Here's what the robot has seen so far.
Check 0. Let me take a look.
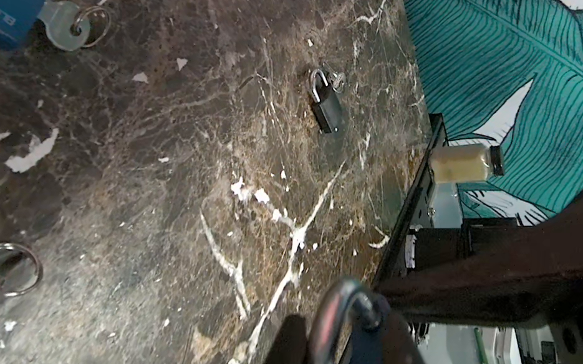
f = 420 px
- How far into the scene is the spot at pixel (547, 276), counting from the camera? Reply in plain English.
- Looks like 11.5 cm.
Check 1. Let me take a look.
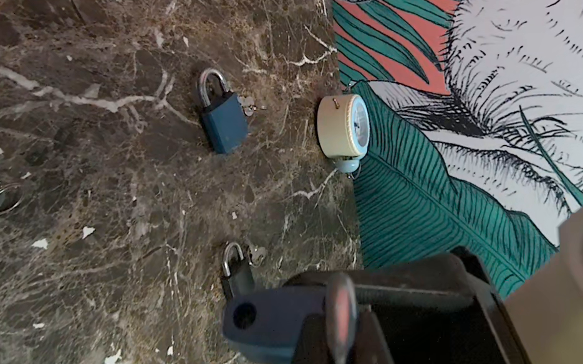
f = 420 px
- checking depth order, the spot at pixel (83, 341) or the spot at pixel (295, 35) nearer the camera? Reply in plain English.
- Going with the spot at pixel (83, 341).
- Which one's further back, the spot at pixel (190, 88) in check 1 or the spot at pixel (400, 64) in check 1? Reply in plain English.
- Looks like the spot at pixel (400, 64) in check 1.
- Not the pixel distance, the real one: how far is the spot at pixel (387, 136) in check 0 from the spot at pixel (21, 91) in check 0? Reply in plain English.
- They're about 39.4 cm apart.
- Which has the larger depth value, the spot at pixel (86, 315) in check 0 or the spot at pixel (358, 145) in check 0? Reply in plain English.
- Probably the spot at pixel (358, 145) in check 0.
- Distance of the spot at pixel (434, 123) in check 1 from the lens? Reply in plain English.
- I'd say 68.9 cm.
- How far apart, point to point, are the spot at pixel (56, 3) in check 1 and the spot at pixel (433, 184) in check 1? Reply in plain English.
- 60.0 cm
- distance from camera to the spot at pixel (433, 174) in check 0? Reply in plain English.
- It's roughly 63.8 cm from the lens.
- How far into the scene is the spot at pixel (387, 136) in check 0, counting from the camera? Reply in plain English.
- Approximately 49.7 cm.
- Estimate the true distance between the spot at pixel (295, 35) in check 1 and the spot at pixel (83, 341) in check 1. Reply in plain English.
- I'd say 39.5 cm.
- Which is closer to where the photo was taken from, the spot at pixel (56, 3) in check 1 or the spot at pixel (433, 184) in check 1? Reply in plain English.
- That's the spot at pixel (56, 3) in check 1.
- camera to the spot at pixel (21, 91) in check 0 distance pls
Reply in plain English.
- It's 16.9 cm away.
